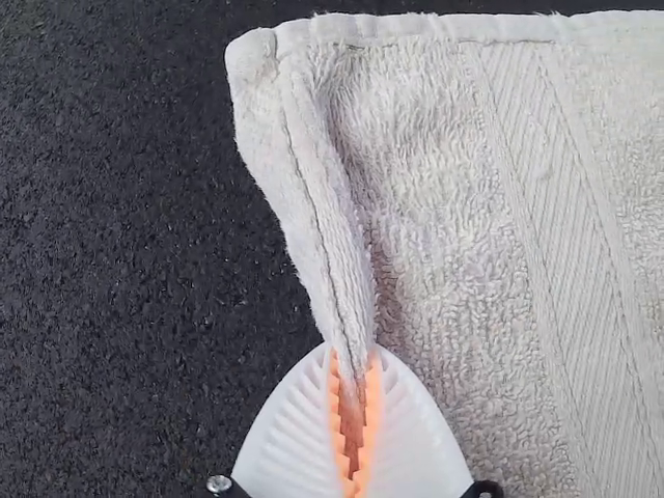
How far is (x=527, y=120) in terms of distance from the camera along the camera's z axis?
0.134m

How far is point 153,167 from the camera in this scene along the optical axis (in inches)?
4.90

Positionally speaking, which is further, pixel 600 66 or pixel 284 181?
pixel 600 66

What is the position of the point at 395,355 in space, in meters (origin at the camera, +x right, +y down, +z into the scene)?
(0.008, 0.020, 0.116)

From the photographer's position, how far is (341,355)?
0.110 m

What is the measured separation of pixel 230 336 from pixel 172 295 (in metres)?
0.016

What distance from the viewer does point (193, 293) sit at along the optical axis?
0.383 feet

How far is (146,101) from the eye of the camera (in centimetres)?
13.0

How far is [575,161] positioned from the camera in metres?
0.131

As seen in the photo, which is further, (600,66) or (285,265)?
(600,66)

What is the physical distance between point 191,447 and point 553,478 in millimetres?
78

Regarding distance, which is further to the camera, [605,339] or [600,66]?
[600,66]

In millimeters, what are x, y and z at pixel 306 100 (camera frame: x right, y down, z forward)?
(-12, -36, 126)

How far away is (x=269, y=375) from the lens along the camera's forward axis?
4.42 inches

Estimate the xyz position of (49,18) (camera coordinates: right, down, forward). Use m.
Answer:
(-0.098, -0.077, 0.140)

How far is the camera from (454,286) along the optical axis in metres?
0.121

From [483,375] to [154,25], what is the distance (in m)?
0.124

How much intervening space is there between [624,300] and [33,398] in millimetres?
140

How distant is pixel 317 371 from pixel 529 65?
9.5cm

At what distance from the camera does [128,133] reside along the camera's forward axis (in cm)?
12.7

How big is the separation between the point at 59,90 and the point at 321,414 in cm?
11.0
